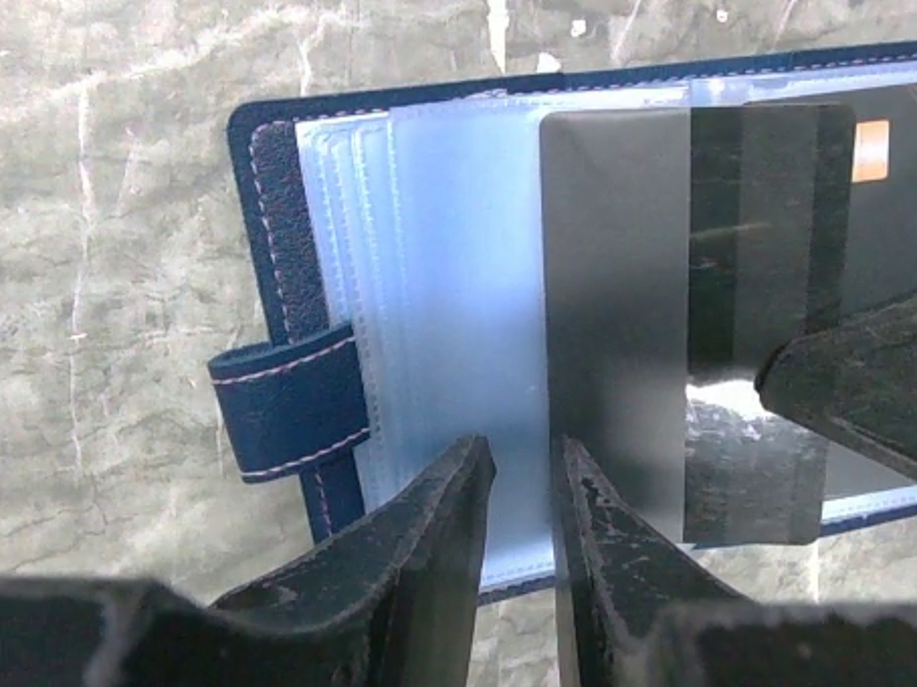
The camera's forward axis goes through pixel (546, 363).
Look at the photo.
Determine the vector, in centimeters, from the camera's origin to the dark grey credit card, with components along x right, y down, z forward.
(1.2, -0.9, 15.4)
